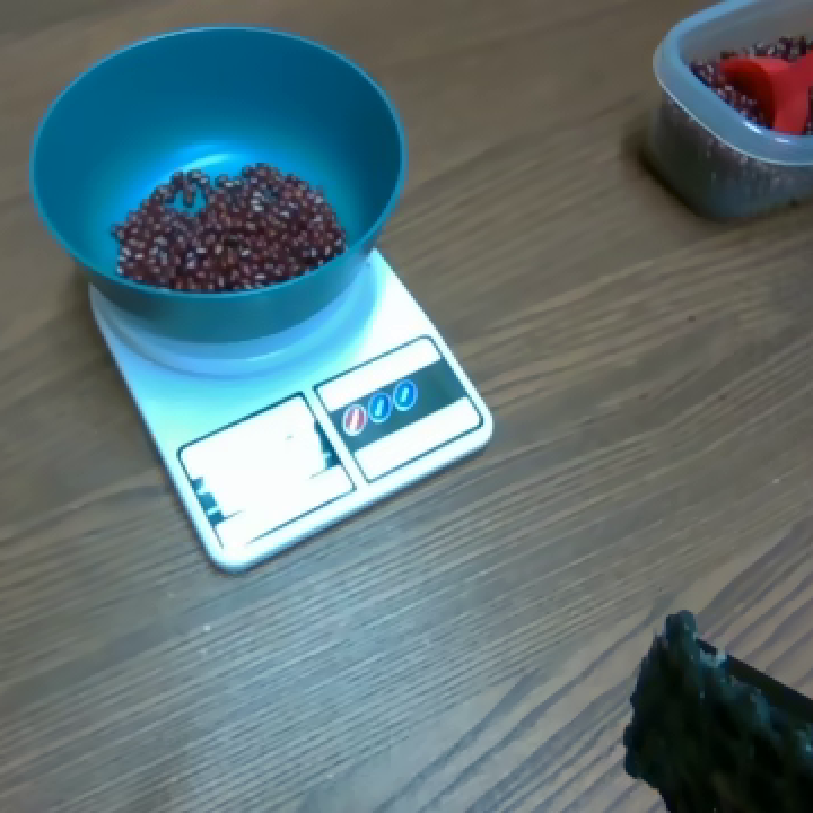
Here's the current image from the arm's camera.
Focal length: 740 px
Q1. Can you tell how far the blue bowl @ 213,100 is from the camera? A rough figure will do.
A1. I'd say 15 in.

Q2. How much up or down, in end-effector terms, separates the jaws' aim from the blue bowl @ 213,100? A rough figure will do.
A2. A correction of 2 in up.

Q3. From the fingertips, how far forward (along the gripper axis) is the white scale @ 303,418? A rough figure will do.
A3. I'd say 10 in.

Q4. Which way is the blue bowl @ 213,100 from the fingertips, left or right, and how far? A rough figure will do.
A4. From here, 2 in left.

